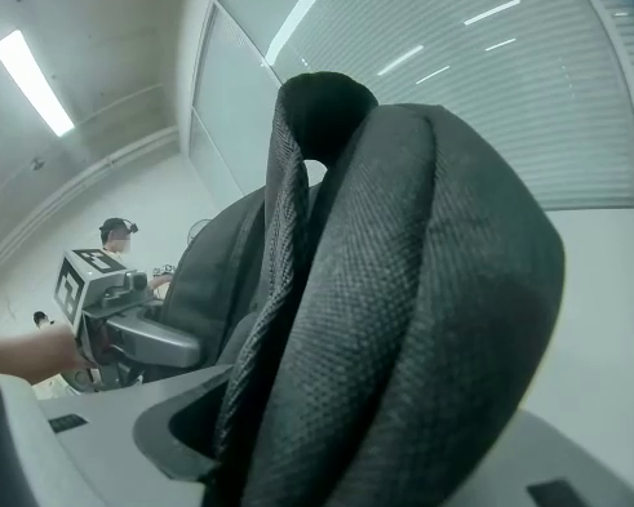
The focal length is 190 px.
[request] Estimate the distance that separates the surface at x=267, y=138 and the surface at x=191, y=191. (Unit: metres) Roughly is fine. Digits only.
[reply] 2.1
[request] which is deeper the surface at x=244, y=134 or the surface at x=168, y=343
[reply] surface at x=244, y=134
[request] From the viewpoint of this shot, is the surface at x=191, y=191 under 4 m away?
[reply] yes
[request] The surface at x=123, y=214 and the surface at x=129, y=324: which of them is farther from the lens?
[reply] surface at x=123, y=214
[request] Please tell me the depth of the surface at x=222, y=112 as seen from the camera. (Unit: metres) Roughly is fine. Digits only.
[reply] 1.2
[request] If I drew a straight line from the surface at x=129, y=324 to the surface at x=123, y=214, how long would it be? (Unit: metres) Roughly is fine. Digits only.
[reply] 3.3
